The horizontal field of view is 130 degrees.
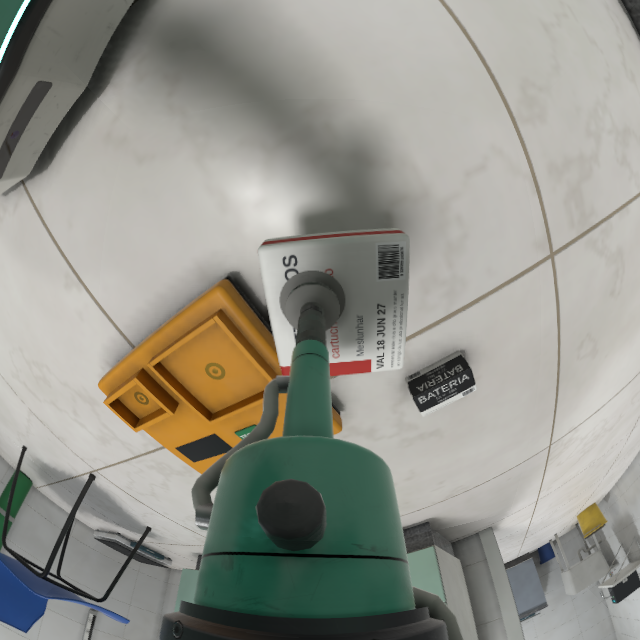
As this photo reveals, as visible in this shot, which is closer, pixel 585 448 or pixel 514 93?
pixel 514 93

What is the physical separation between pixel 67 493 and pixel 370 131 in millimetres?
1734

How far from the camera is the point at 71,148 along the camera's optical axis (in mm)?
216

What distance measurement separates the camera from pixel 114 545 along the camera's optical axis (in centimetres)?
97.4

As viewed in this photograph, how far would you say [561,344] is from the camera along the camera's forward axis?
37.4 centimetres

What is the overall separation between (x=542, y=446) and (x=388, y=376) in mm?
584

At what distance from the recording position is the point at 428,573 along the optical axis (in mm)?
514

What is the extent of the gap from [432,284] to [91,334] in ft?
1.674

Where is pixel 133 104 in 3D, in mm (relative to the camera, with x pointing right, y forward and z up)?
(-214, 205, 247)

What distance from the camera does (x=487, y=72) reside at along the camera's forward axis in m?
0.192

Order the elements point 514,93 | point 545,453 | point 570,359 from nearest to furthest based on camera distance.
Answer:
point 514,93
point 570,359
point 545,453

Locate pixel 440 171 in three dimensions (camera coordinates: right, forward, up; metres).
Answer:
(0.131, 0.258, 0.161)

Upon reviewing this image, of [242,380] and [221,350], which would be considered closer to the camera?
[221,350]

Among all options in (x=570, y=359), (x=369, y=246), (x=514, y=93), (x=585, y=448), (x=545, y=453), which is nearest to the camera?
(x=369, y=246)

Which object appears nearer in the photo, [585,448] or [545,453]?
[545,453]

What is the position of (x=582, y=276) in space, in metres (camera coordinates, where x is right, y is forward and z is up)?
(0.424, 0.312, 0.070)

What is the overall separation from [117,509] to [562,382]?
1.508 meters

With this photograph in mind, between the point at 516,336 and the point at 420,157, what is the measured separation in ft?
0.985

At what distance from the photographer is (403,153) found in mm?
250

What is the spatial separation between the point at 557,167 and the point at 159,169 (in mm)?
494

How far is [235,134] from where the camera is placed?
238mm

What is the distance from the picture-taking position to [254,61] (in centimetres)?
19.8

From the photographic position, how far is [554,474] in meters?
0.664
